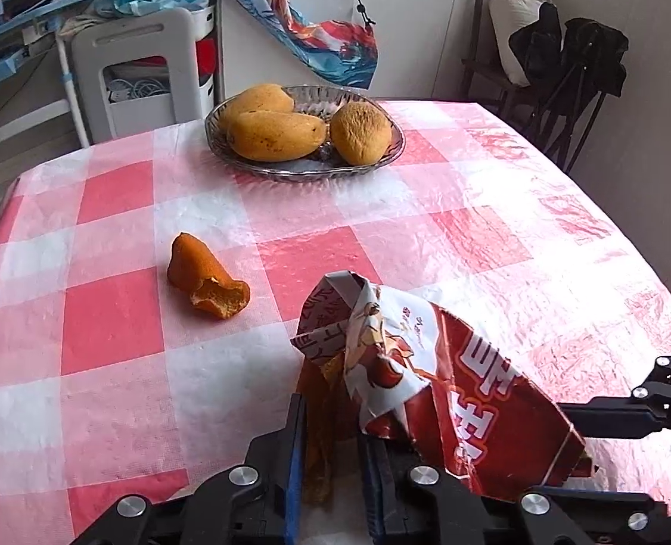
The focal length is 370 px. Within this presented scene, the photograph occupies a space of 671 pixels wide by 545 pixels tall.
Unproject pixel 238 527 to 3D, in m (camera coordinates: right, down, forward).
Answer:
(-0.020, 0.053, 0.061)

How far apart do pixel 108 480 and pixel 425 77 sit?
1.458 meters

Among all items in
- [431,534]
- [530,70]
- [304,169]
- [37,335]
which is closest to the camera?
[431,534]

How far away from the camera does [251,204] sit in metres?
0.219

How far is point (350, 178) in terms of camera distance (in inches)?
9.76

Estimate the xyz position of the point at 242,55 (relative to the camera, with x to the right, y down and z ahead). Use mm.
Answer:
(-263, -644, 916)

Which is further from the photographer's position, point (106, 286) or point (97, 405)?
point (106, 286)

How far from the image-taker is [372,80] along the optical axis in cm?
116.3

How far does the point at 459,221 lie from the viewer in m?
0.230

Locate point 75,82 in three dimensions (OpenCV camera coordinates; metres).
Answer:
(-0.711, -0.560, 0.733)

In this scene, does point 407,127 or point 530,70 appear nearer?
point 407,127

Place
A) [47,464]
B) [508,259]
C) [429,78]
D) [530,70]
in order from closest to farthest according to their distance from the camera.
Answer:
[47,464] → [508,259] → [530,70] → [429,78]

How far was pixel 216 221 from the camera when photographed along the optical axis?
20.5cm

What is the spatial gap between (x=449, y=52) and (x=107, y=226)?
54.61 inches

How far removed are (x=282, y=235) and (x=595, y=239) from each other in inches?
9.50

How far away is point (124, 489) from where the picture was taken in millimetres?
104

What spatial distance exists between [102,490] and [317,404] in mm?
94

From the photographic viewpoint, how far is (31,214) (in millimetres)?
194

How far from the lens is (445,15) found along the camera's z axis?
1042 millimetres

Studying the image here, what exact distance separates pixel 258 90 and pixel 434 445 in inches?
10.66

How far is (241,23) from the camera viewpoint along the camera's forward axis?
835 mm

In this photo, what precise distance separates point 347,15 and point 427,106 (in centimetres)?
83.6

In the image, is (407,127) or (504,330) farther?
(407,127)
